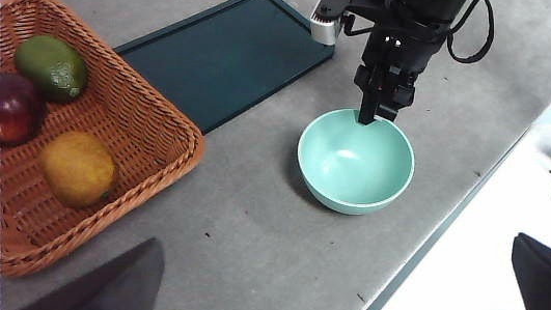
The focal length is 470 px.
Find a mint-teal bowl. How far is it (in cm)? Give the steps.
Position in the image: (356, 166)
Opposite edges: (299, 161), (413, 161)
Span in the image = 413 - 299 = 114 px
True span: about 12.3 cm
Distance from the camera = focal length * true span / span in the image = 470 * 12.3 / 114 = 50.7 cm
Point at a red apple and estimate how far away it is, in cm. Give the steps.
Position in the image: (22, 104)
Opposite edges: (22, 78), (22, 142)
Span in the image = 142 - 78 = 64 px
True span: about 6.1 cm
Distance from the camera = focal length * true span / span in the image = 470 * 6.1 / 64 = 44.8 cm
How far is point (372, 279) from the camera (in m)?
0.461
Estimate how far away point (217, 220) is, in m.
0.466
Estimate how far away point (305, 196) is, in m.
0.504
